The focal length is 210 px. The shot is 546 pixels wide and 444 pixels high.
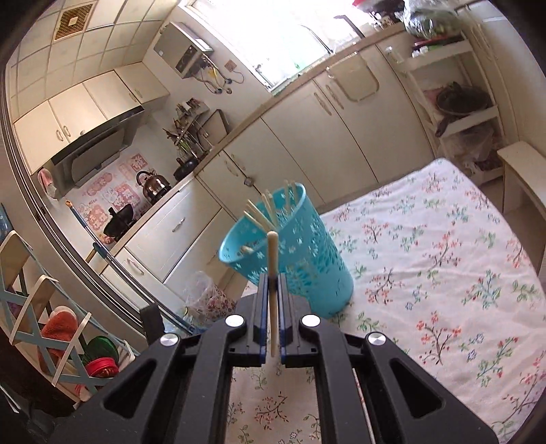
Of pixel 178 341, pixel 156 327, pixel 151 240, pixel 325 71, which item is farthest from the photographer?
pixel 151 240

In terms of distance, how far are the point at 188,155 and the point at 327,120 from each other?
1.434 metres

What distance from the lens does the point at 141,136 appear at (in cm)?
170.5

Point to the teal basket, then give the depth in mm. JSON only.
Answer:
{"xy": [293, 259], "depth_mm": 210}

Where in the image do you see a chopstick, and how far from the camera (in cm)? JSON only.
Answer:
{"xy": [271, 253], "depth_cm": 12.2}

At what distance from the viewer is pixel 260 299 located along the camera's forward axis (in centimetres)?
9.8

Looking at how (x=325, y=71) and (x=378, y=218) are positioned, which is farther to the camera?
(x=325, y=71)

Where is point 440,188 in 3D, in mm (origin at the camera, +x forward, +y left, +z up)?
(273, -288, 69)

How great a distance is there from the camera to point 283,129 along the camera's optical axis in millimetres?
1056

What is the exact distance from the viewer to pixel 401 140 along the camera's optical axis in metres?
0.837

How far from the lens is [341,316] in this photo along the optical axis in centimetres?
25.3

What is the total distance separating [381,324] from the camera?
20.3 centimetres

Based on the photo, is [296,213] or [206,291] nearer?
[296,213]

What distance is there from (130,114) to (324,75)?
4.833ft

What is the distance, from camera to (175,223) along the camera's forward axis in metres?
1.304

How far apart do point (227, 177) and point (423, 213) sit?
4.351 ft

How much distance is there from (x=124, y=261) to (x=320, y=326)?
1284mm

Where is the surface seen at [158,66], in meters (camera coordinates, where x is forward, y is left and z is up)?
(1.416, 1.182, 1.667)

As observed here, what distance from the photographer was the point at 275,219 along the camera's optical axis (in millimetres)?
288
